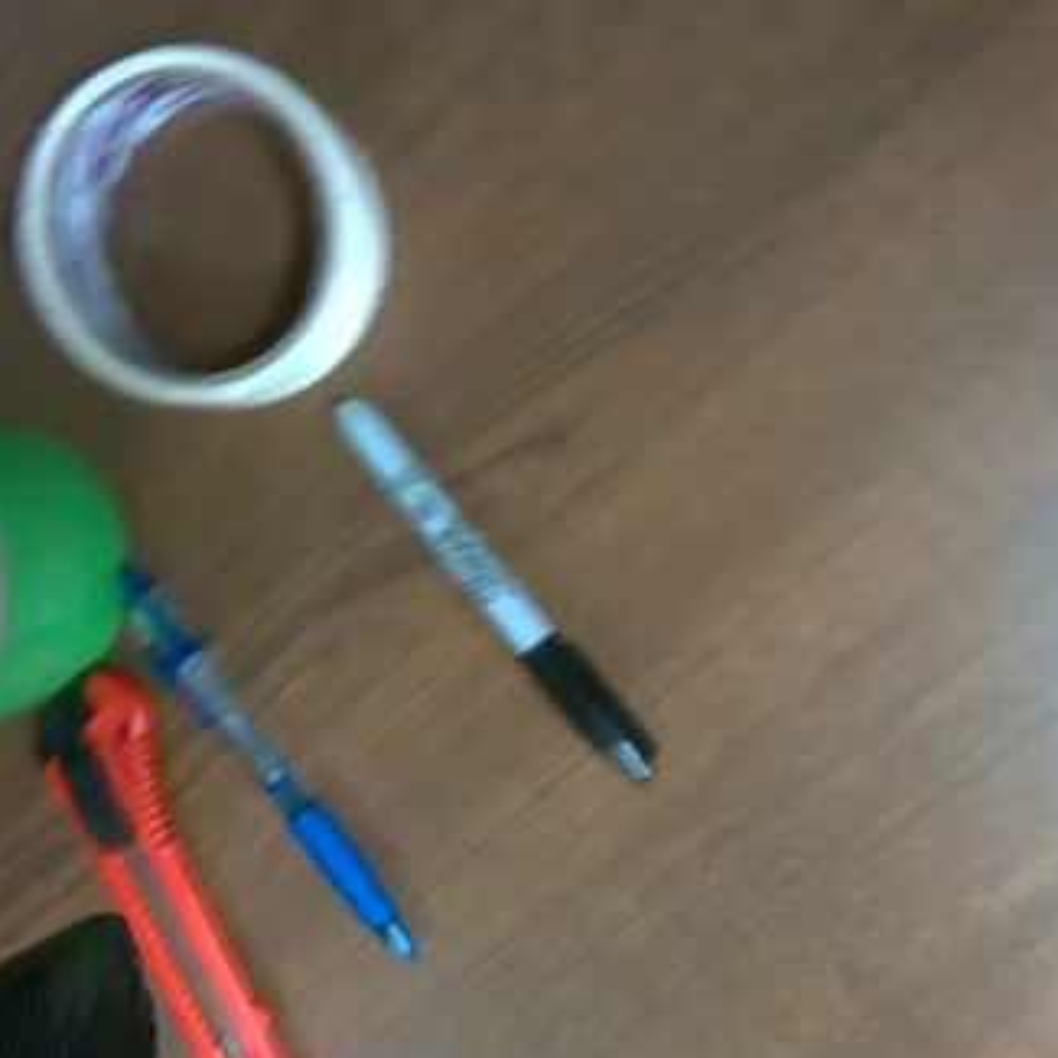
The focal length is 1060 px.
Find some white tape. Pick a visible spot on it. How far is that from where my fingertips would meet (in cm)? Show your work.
Where the fingertips would meet: at (659, 971), depth ≈ 9.5 cm
White tape: at (183, 79), depth ≈ 27.9 cm
Forward = object depth - fingertip depth = 27.9 - 9.5 = 18.4 cm
Right of the fingertips ≈ -12.7 cm
Down from the fingertips ≈ -16.9 cm
Distance = √(forward² + right² + down²) = √(18.4² + (-12.7)² + (-16.9)²) = 28.0 cm
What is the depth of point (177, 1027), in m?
0.332
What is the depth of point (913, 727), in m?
0.305
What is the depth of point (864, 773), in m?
0.308
